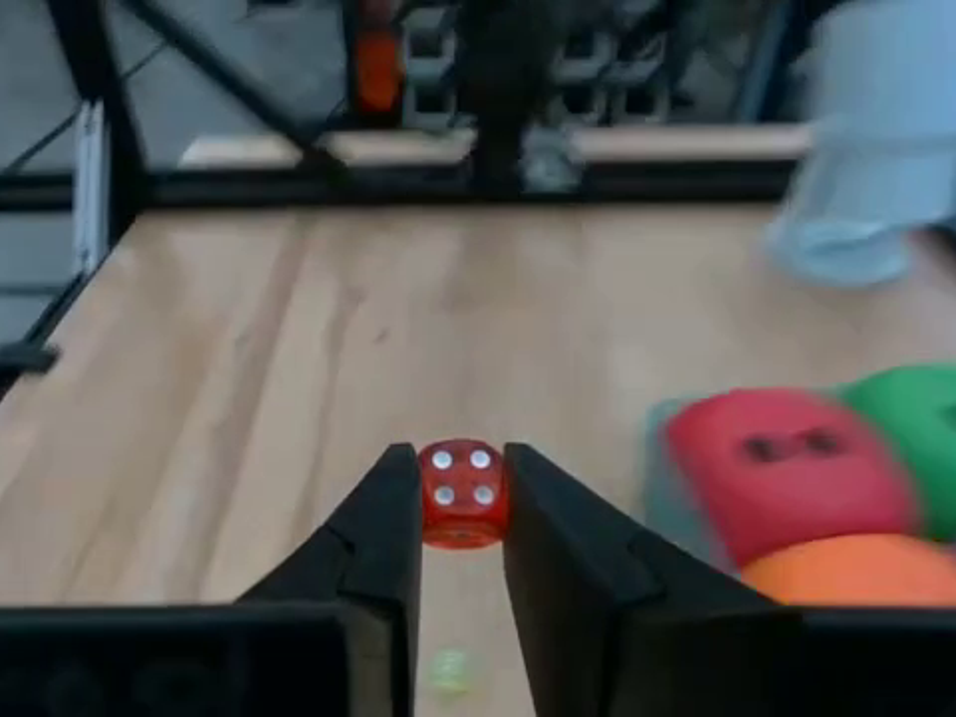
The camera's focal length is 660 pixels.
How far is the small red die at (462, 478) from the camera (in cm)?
10.2
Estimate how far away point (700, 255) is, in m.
0.530
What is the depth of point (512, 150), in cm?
58.1
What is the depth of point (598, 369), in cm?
43.6
